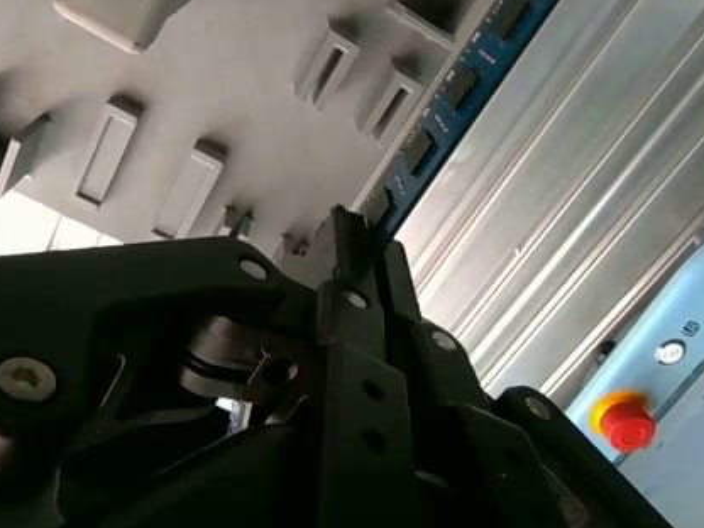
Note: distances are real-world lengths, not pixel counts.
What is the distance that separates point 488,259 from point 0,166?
0.271 meters

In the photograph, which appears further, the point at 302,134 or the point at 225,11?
the point at 302,134

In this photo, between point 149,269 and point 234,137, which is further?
point 234,137

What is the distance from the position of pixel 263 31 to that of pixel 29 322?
0.274 metres

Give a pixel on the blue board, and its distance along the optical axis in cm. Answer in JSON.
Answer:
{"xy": [457, 83], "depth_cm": 15.6}

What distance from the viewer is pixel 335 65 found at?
1.051 ft

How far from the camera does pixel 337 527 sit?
7.1 cm

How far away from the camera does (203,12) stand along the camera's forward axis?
0.322 meters

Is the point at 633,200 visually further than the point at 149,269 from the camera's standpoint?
Yes

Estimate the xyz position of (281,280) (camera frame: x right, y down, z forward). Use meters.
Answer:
(-0.013, 0.003, 0.123)

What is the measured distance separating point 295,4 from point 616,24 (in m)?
0.159

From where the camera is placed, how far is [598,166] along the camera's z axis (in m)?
0.381

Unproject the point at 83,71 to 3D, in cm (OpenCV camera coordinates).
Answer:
(-13.3, -9.5, 32.9)

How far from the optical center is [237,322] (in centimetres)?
11.0

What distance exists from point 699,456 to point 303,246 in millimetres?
298

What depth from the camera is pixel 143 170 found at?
0.354 m

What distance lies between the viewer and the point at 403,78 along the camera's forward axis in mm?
320

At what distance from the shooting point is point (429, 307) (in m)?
0.414
